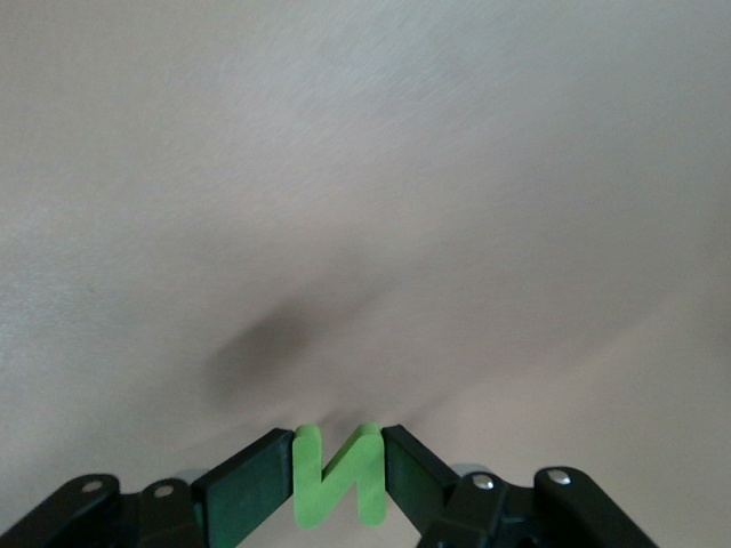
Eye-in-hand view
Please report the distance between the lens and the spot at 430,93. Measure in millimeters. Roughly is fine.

159 mm

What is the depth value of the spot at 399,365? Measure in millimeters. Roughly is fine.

176 mm

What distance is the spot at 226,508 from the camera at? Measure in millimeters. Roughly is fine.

96 mm

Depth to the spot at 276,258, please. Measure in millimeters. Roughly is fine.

158 mm

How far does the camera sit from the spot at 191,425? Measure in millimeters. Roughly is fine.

163 mm

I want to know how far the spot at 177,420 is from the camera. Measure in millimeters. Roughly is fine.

162 mm

